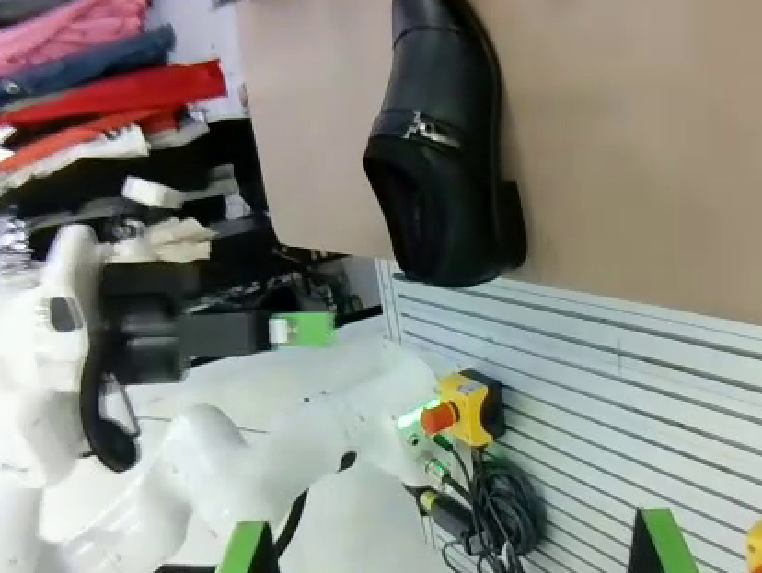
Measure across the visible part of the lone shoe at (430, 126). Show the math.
Real span ≈ 10.5 cm
Endpoints: (369, 136), (502, 115)
Span in pixels = sqrt((502 - 369)^2 + (136 - 115)^2) = 135 px
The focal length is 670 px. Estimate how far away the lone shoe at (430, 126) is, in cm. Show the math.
Depth = focal length * real span / span in pixels = 670 * 10.5 / 135 = 52.1 cm
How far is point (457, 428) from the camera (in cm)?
88.1
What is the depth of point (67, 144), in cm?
172.1
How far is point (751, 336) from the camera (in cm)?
52.5
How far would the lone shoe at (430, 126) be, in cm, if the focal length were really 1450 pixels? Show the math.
Depth = focal length * real span / span in pixels = 1450 * 10.5 / 135 = 112.8 cm
